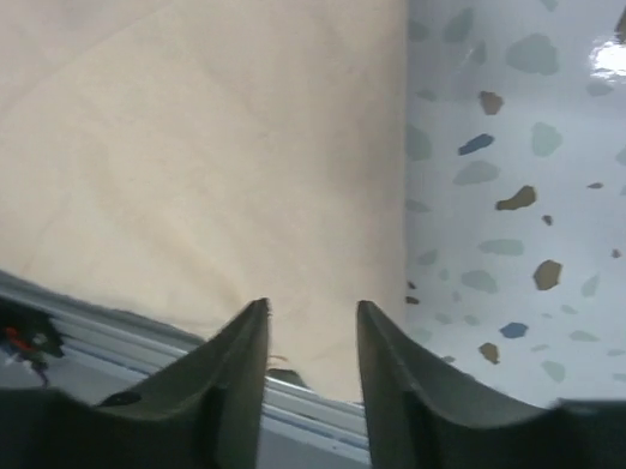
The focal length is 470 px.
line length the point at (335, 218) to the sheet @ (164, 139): 8 cm.
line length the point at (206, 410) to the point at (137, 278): 22 cm.
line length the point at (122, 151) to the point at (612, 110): 21 cm.
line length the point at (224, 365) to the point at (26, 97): 20 cm.
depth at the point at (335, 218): 20 cm.
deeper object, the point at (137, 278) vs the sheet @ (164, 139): The point at (137, 278).
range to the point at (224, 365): 9 cm.
